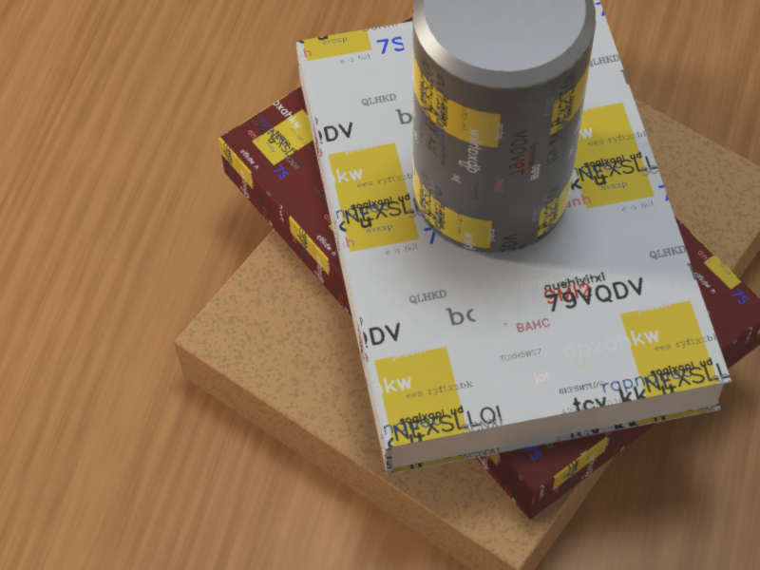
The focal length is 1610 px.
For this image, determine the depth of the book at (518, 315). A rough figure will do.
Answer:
Estimated at 65 cm.
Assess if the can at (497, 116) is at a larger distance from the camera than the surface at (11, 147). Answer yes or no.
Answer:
no
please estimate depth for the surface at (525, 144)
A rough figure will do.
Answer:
The surface at (525, 144) sits about 60 cm away.
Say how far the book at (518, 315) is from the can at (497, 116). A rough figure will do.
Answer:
My estimate is 10 cm.
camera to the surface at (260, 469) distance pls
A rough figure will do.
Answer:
Close to 72 cm.
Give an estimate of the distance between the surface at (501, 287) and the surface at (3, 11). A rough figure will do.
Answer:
approx 35 cm
